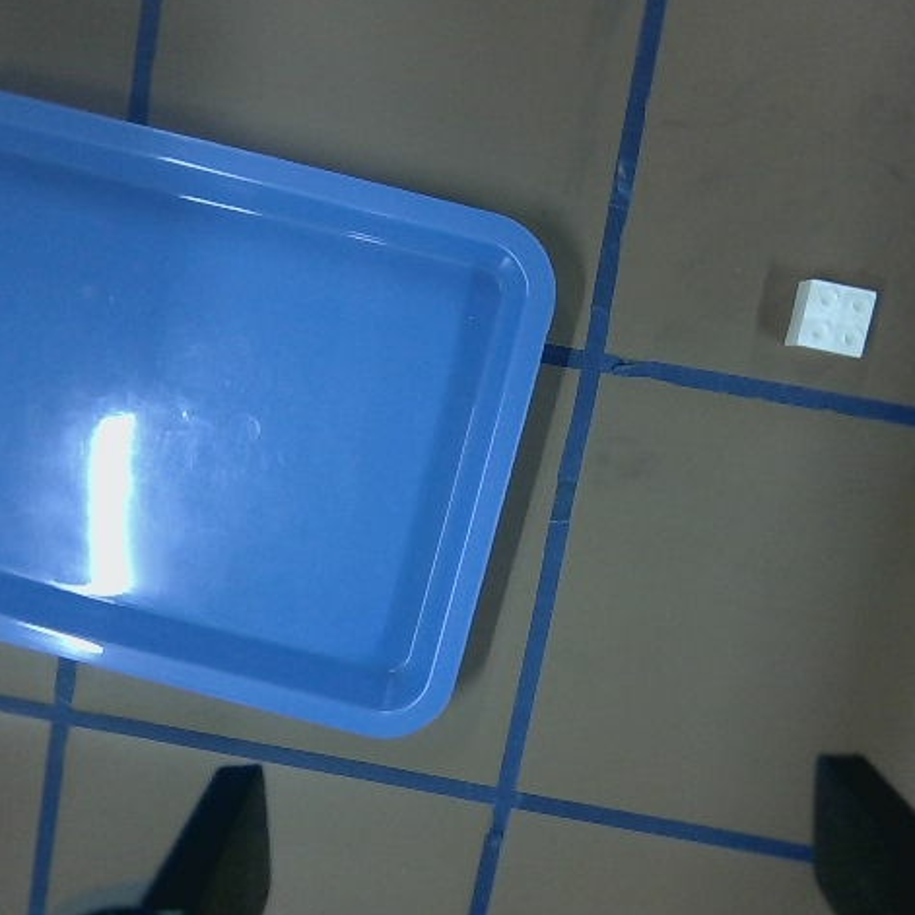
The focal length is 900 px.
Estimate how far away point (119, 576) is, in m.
0.483
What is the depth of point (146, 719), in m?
0.495
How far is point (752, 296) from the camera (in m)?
0.454
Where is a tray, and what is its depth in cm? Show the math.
Location: (189, 395)
Endpoints: (102, 664), (232, 148)
Size in pixels = √((232 - 102)² + (664 - 148)²) = 532 px
Actual size ≈ 26.2 cm
Depth = focal length · actual size / size in pixels = 900 · 26.2 / 532 = 44.3 cm
